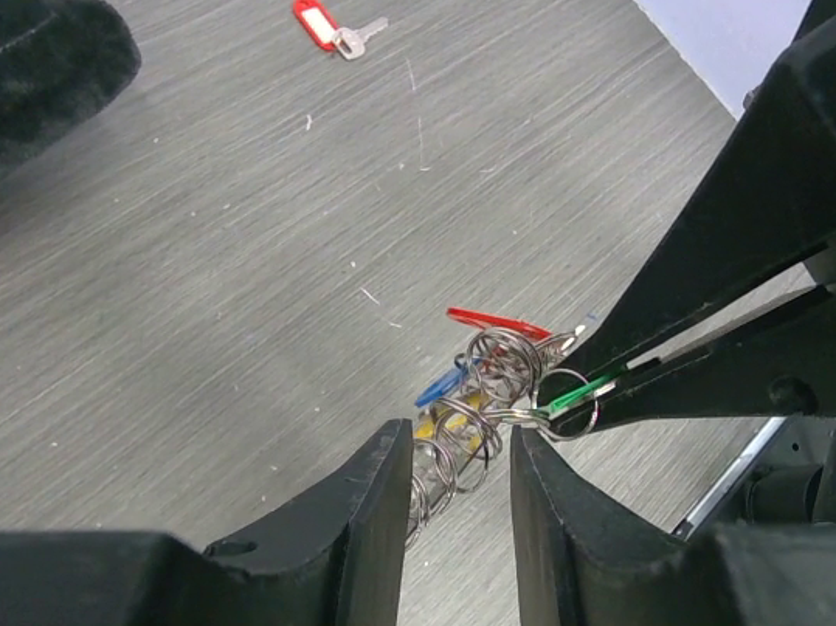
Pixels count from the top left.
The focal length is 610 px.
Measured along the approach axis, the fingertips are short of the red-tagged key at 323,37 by 39.7 cm.
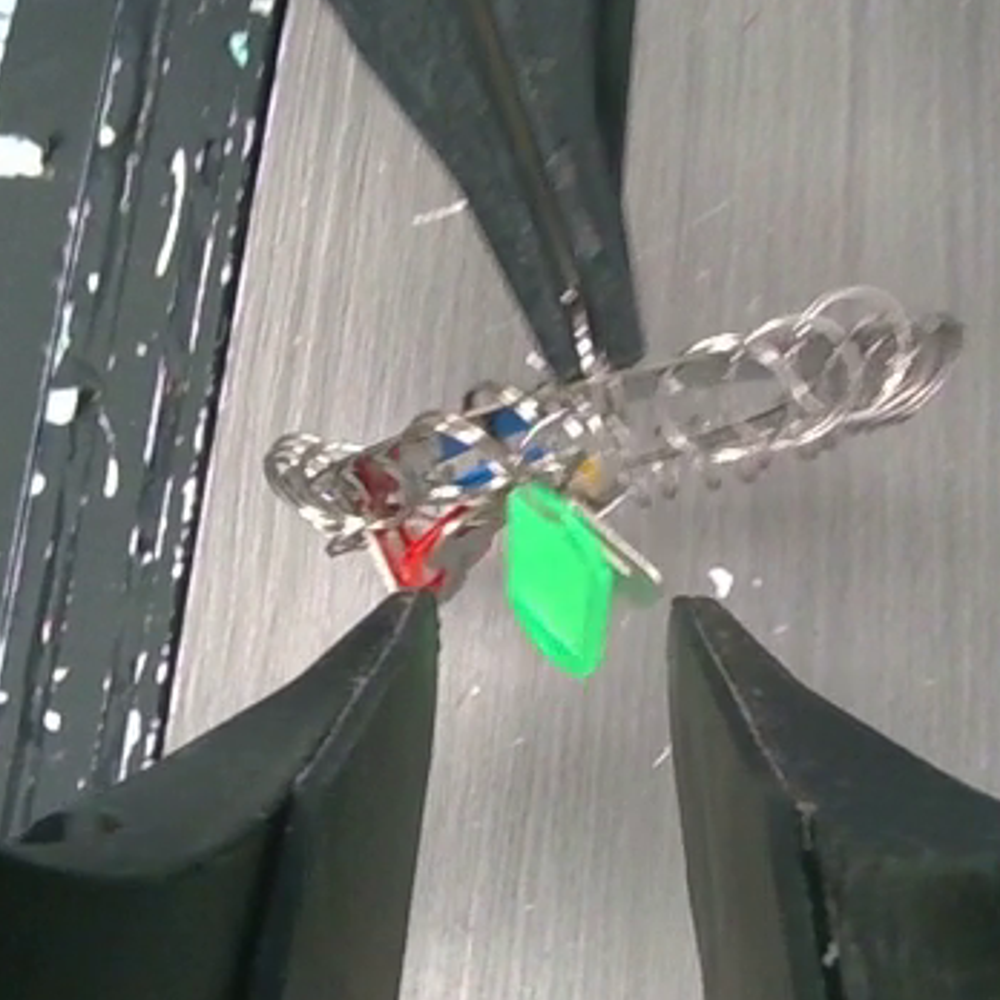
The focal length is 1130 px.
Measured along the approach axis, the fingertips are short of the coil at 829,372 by 5.2 cm.
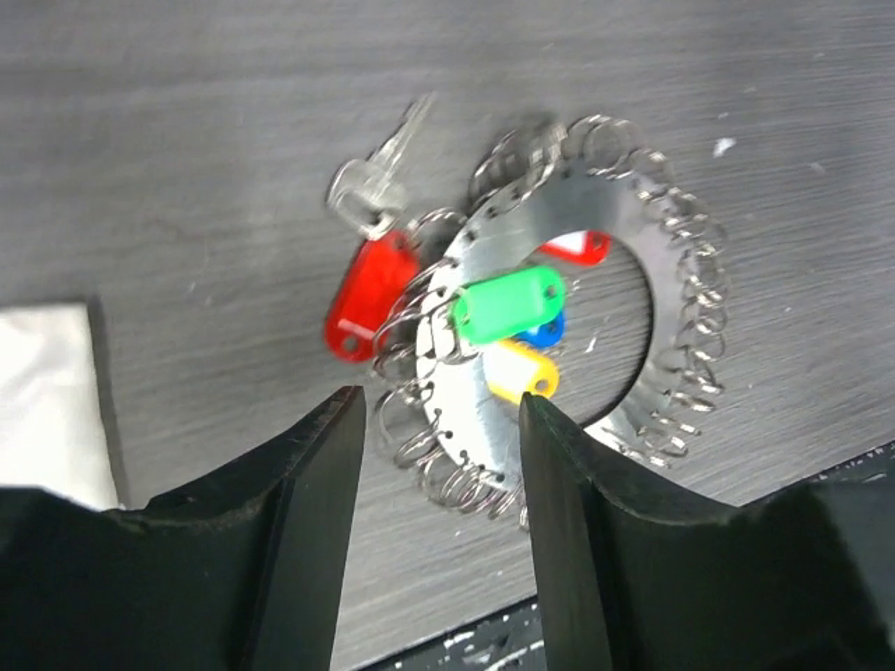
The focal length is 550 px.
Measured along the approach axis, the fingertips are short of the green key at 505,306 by 5.5 cm.
